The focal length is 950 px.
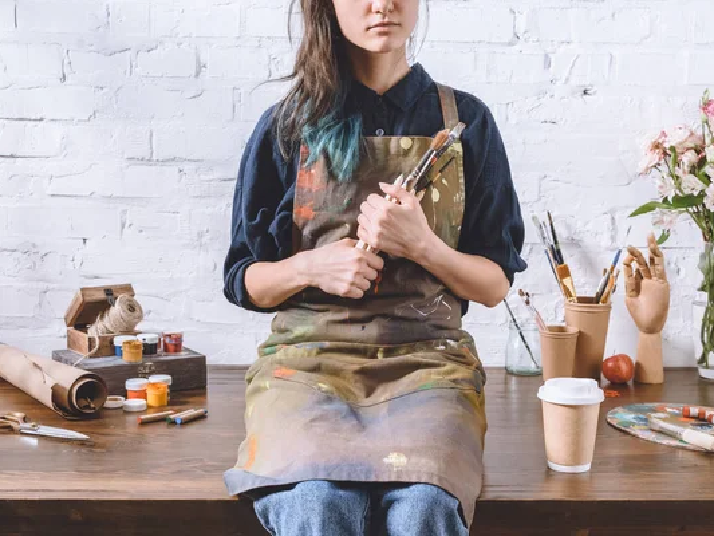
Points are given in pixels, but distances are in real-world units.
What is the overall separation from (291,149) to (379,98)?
0.18 metres

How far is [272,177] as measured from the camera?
1718mm

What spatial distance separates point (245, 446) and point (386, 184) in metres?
0.47

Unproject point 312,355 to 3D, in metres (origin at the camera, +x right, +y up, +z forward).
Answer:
(-0.07, -0.15, 1.59)

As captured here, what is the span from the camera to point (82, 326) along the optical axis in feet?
6.87

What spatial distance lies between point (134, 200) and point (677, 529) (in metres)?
1.43

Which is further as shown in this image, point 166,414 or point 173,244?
point 173,244

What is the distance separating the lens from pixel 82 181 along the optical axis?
226 cm

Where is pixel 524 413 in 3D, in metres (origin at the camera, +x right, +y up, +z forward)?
(0.33, -0.28, 1.86)

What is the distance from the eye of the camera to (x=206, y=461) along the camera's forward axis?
1534 millimetres

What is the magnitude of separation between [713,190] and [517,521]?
3.24ft

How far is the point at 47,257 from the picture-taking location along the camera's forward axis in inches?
90.3

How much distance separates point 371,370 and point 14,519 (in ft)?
1.89

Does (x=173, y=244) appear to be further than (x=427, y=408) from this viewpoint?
Yes

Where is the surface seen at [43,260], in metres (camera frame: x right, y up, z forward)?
(-0.75, 0.02, 2.29)

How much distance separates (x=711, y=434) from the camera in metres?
1.67

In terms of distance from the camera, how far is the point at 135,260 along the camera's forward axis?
2289 millimetres

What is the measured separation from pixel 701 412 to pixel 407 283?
63 centimetres

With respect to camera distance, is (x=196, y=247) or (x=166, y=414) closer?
(x=166, y=414)

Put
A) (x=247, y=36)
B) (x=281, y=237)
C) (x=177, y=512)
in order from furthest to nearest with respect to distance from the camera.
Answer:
(x=247, y=36) > (x=281, y=237) > (x=177, y=512)

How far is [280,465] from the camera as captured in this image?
1325 mm

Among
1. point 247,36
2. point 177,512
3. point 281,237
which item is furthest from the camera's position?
point 247,36

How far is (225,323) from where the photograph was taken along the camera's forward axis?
91.3 inches
